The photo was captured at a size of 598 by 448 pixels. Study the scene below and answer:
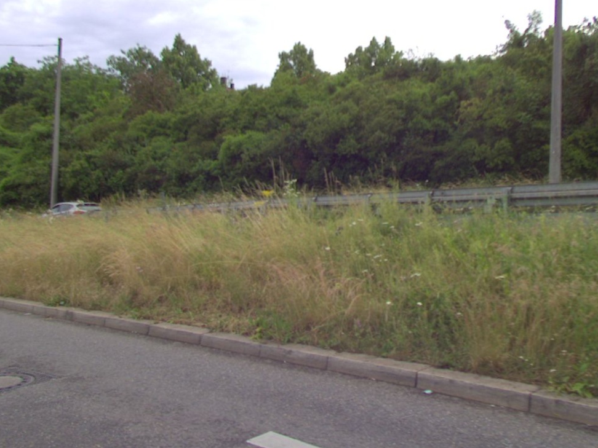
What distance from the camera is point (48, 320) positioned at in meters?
9.25

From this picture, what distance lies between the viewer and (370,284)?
22.7 ft

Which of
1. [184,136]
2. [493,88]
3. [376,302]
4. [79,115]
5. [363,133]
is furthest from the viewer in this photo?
[79,115]

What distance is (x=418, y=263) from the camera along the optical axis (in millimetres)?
7805

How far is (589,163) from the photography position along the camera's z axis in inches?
855

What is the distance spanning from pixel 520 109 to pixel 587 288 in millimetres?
18865

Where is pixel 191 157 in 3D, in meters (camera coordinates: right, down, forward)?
(-6.10, -3.69, 35.12)

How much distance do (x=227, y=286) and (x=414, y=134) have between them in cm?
1922

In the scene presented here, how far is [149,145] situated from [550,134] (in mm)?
24192

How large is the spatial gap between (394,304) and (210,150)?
29.7m

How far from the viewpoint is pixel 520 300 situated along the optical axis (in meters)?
5.75

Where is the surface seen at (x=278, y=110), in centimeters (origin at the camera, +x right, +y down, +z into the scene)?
(-120, -644, 3584)

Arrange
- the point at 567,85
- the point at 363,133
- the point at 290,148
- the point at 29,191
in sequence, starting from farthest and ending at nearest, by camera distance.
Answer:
the point at 29,191, the point at 290,148, the point at 363,133, the point at 567,85

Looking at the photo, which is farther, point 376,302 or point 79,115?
point 79,115

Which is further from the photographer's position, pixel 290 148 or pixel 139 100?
pixel 139 100

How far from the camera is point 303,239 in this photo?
7940 millimetres

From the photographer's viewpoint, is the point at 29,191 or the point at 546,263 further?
the point at 29,191

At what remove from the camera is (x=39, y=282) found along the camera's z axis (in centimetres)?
1101

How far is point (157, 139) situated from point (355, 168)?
15.8 meters

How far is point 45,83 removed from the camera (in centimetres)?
6753

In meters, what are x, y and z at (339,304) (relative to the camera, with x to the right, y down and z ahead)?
(0.46, 0.87, 6.85)

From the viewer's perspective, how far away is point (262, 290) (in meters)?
8.12

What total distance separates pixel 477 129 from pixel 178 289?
1891 cm
